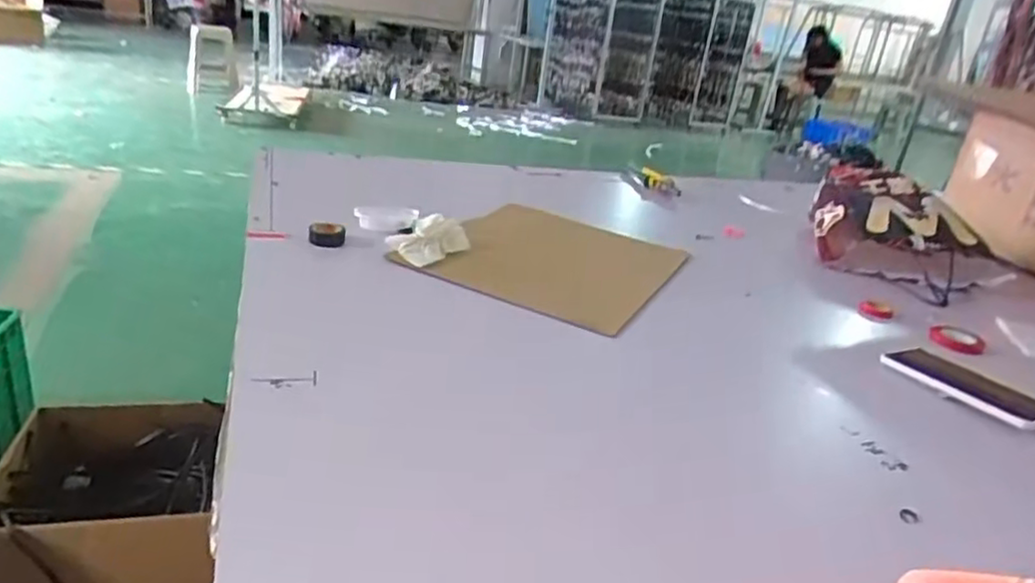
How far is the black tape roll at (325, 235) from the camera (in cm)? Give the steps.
Opposite edges: (308, 235), (346, 235)
True span ≈ 4.7 cm
Apparent span = 346 − 308 = 38 px
Focal length ≈ 700 px
Depth = focal length × true span ÷ apparent span = 700 × 4.7 ÷ 38 = 86.6 cm
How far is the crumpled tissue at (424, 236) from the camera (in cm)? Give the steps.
Opposite edges: (395, 252), (461, 225)
True span ≈ 9.3 cm
Apparent span = √((461 − 395)² + (252 − 225)²) = 71 px
Depth = focal length × true span ÷ apparent span = 700 × 9.3 ÷ 71 = 91.7 cm
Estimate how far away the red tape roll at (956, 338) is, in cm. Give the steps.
Opposite edges: (929, 330), (985, 348)
True span ≈ 7.6 cm
Apparent span = √((985 − 929)² + (348 − 330)²) = 59 px
Depth = focal length × true span ÷ apparent span = 700 × 7.6 ÷ 59 = 90.2 cm
